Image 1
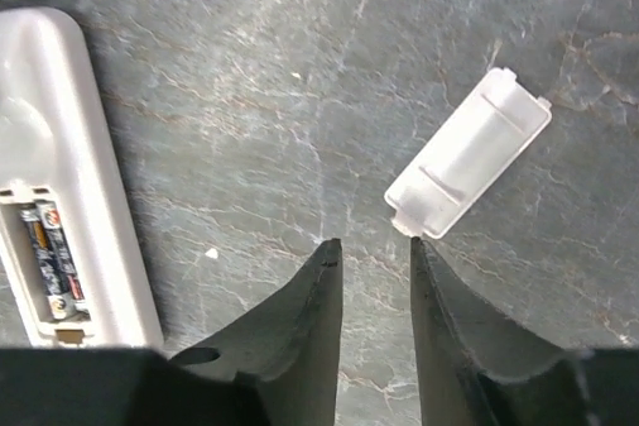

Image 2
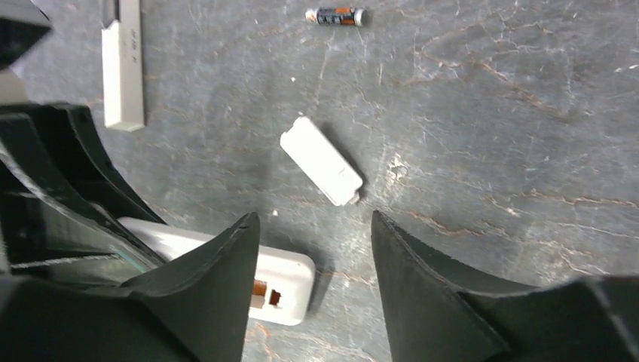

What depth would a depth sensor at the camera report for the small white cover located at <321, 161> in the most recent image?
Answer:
Looks like 0.206 m.
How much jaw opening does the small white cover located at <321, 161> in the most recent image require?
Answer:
About 0.026 m.
